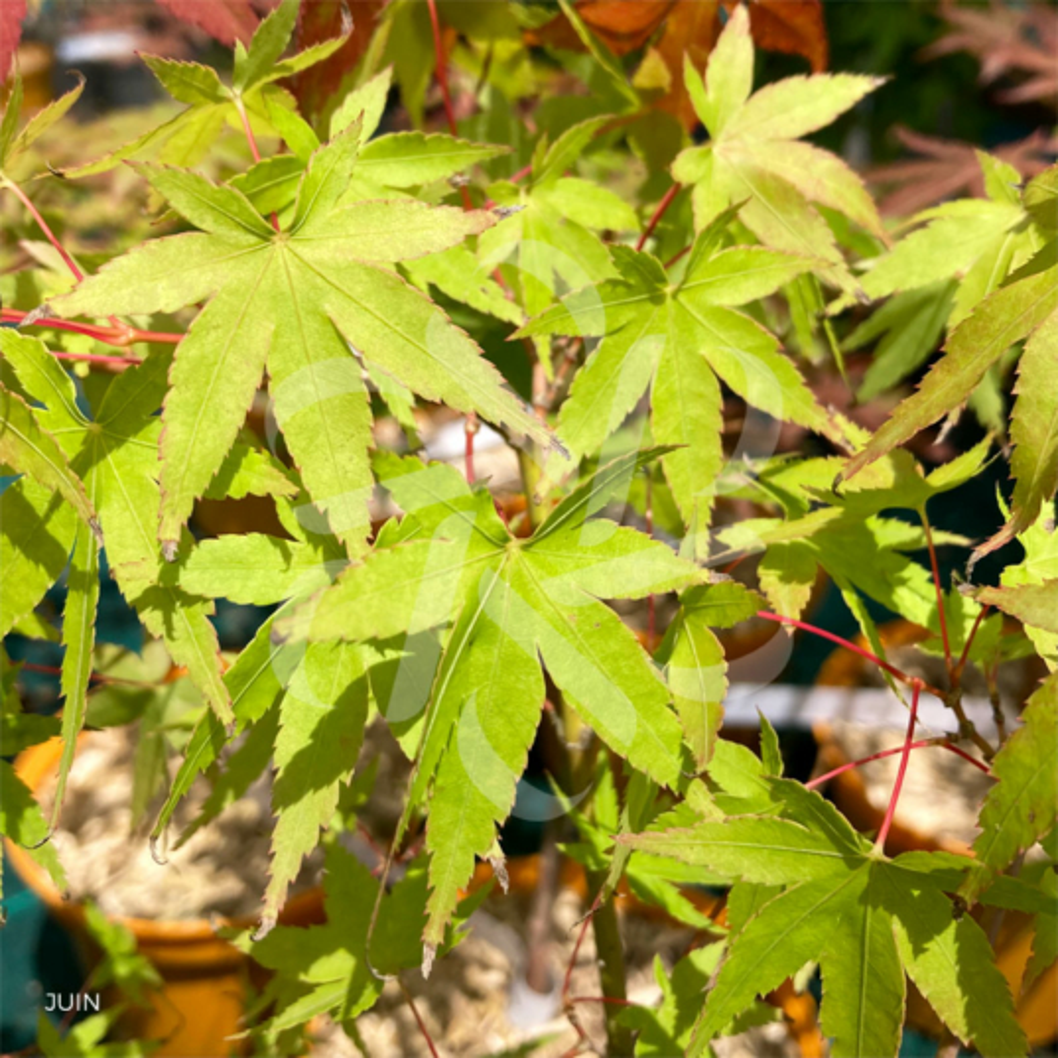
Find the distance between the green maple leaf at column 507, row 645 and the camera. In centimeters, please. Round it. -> About 21 cm.
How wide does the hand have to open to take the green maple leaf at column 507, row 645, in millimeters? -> Something like 70 mm.
